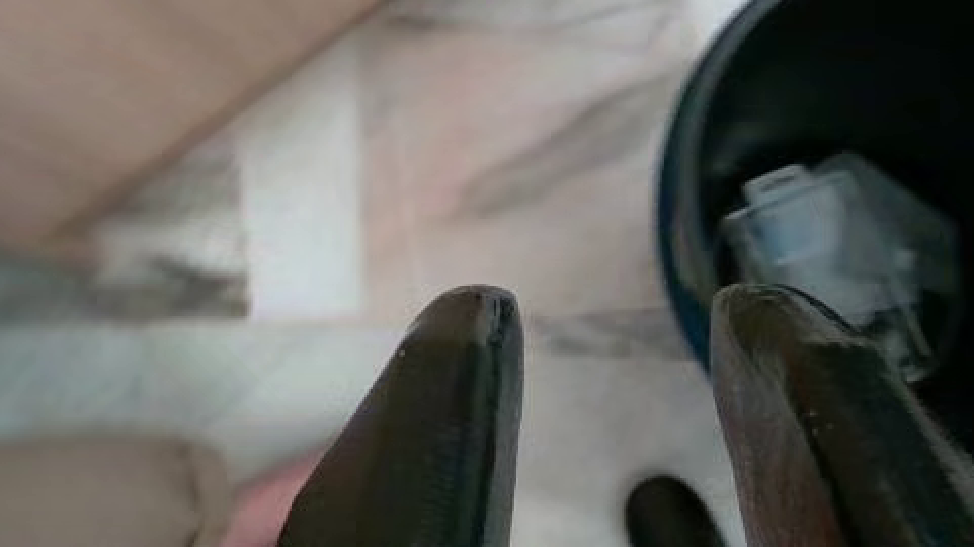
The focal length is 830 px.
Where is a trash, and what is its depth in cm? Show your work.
Position in the image: (839, 246)
Opposite edges: (748, 185), (959, 313)
Size in pixels = sqrt((959 - 748)^2 + (313 - 185)^2) = 247 px
Actual size: about 19.4 cm
Depth = focal length * actual size / size in pixels = 830 * 19.4 / 247 = 65.2 cm
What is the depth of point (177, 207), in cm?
77.0
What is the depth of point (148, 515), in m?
0.514
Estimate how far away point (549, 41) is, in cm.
77.4
